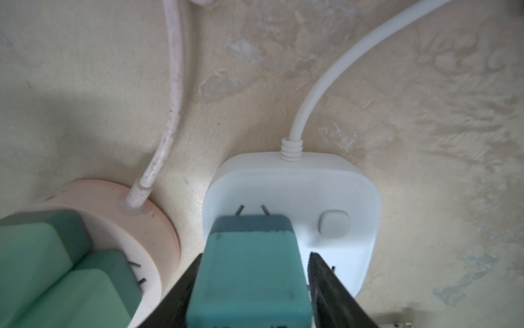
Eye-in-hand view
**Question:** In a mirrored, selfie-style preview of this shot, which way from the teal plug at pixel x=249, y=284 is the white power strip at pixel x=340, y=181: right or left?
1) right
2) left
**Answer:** 2

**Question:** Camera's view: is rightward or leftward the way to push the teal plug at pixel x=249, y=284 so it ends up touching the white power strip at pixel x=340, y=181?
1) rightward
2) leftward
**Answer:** 1

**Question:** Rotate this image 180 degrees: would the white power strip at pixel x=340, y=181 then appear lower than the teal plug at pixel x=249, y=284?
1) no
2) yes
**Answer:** 2

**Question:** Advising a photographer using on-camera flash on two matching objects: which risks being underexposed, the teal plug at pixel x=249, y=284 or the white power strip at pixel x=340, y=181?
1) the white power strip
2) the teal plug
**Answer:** 1

